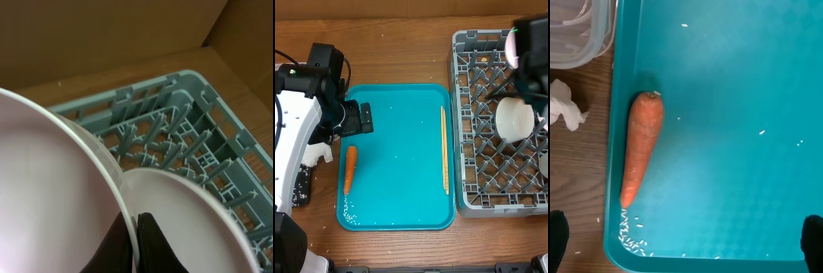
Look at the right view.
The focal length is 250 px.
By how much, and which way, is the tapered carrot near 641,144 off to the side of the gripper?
Left: 0.039 metres.

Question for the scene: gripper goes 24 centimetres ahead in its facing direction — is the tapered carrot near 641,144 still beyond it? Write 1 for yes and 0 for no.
0

